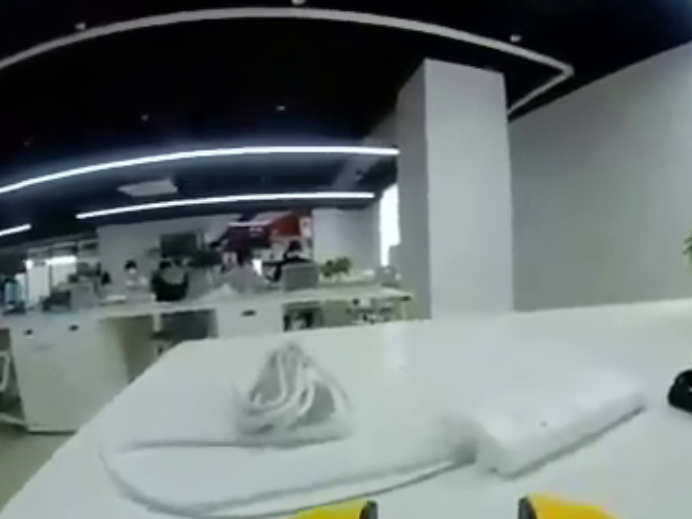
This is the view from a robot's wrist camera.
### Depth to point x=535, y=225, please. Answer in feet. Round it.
11 feet

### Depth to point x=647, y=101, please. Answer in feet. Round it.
7 feet

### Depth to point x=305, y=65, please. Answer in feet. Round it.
11 feet

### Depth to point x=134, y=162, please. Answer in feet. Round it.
14 feet

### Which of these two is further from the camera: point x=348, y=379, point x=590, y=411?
Point x=348, y=379

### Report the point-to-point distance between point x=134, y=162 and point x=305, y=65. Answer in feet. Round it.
8 feet

